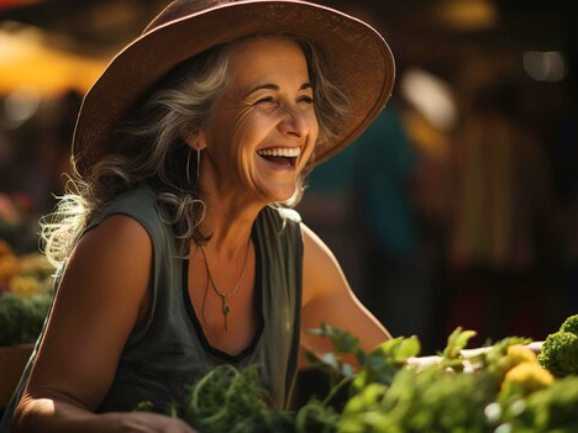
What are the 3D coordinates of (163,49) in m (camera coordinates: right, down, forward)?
(-0.29, -0.39, 2.97)

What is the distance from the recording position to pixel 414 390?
6.63 ft

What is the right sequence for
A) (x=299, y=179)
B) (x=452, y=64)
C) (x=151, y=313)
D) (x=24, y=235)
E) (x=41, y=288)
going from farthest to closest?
(x=452, y=64), (x=24, y=235), (x=41, y=288), (x=299, y=179), (x=151, y=313)

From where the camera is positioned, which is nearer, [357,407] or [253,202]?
[357,407]

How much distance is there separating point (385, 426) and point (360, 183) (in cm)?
612

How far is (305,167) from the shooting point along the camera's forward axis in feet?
11.7

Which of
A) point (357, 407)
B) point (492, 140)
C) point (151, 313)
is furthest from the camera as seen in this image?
point (492, 140)

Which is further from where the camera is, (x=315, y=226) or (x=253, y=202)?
(x=315, y=226)

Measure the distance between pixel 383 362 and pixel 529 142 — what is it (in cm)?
566

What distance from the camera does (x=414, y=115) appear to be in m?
10.2

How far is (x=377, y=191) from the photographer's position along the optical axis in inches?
317

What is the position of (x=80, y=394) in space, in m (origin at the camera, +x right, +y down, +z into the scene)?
(-0.44, 0.38, 2.70)

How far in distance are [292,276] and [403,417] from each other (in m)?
1.30

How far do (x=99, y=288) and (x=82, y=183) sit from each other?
17.6 inches

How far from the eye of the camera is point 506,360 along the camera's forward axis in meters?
2.48

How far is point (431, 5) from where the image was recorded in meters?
11.3

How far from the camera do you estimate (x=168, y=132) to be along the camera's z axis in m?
3.04

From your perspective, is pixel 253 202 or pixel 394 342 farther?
pixel 253 202

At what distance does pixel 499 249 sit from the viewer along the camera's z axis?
765cm

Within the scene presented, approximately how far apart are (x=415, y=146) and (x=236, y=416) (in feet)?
24.6

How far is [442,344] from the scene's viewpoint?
27.4 feet

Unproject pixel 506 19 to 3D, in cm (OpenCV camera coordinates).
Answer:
(182, -165, 1076)

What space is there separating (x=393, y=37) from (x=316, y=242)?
7.26m
